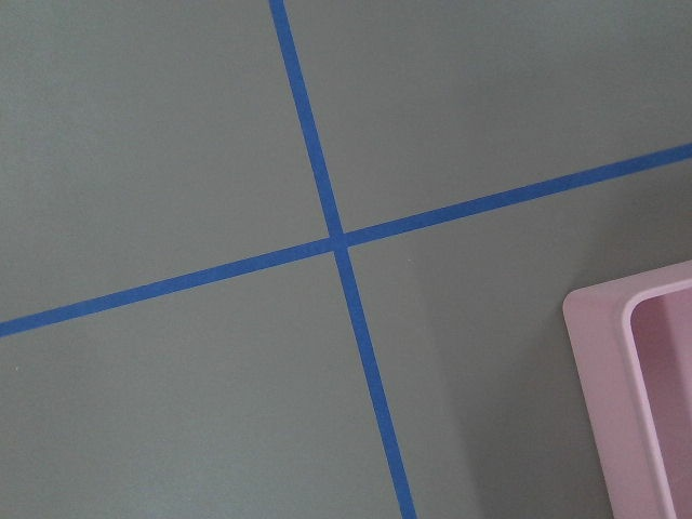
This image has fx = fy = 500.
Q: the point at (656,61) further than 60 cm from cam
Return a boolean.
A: False
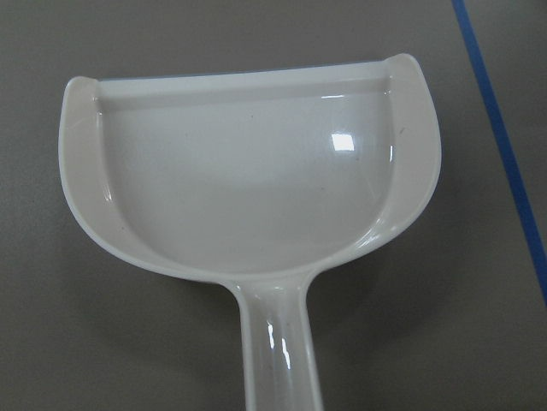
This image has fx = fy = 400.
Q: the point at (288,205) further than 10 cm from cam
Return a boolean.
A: True
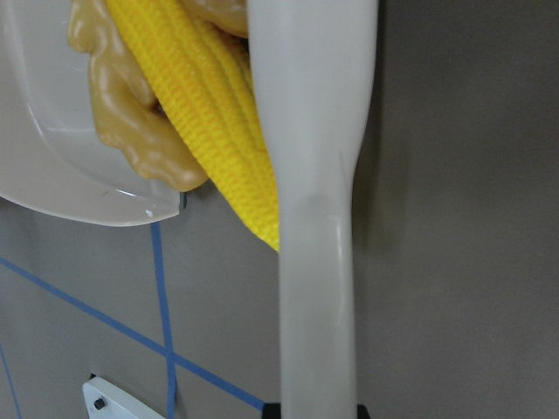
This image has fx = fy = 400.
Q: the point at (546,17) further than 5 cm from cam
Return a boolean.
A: True
